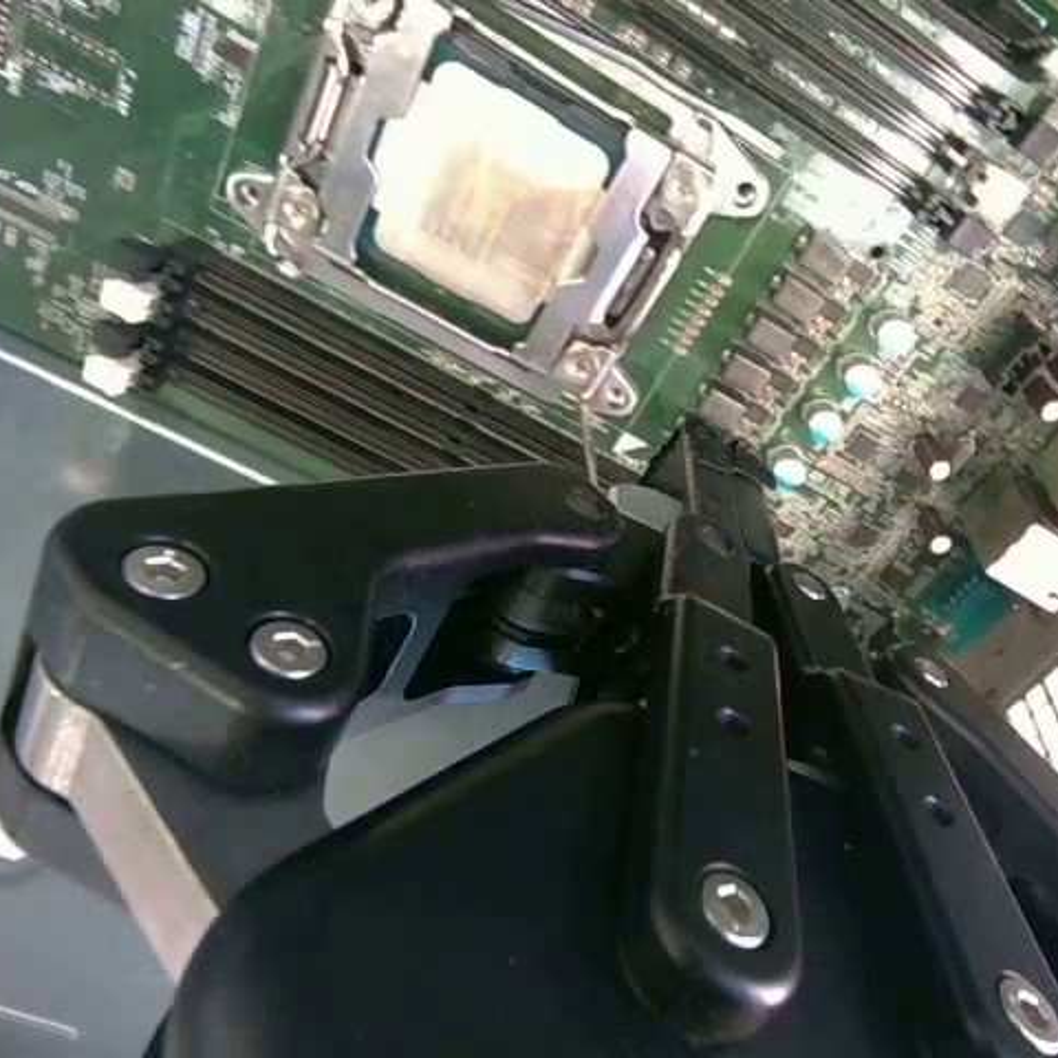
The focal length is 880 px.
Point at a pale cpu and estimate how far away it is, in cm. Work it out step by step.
Position in the image: (497, 188)
Edge pixels: (385, 133), (576, 248)
Size in pixels = √((576 − 385)² + (248 − 133)²) = 223 px
Actual size ≈ 4.4 cm
Distance from the camera = focal length × actual size ÷ size in pixels = 880 × 4.4 ÷ 223 = 17.4 cm
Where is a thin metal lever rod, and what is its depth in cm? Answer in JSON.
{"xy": [585, 424], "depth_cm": 21.7}
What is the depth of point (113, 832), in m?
0.07
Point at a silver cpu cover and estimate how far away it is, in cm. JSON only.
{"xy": [646, 261], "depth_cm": 19.1}
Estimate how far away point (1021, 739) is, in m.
0.11
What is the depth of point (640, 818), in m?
0.07
